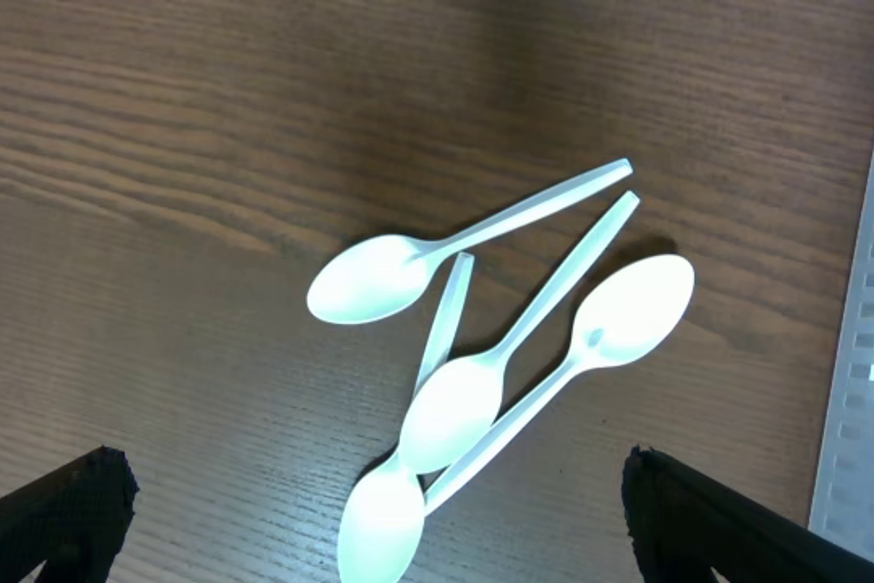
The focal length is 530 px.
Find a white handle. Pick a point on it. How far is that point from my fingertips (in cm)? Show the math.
Where the fingertips would meet: pixel (364, 479), depth ≈ 9.5 cm
White handle: pixel (596, 242), depth ≈ 25.1 cm
Ahead = object depth - fingertip depth = 25.1 - 9.5 = 15.6 cm
Right of the fingertips ≈ 10.9 cm
Down from the fingertips ≈ -5.8 cm
Total distance = √(ahead² + right² + down²) = √(15.6² + 10.9² + (-5.8)²) = 19.9 cm
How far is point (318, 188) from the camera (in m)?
0.264
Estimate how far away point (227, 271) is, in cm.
26.5
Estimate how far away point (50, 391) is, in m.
0.269
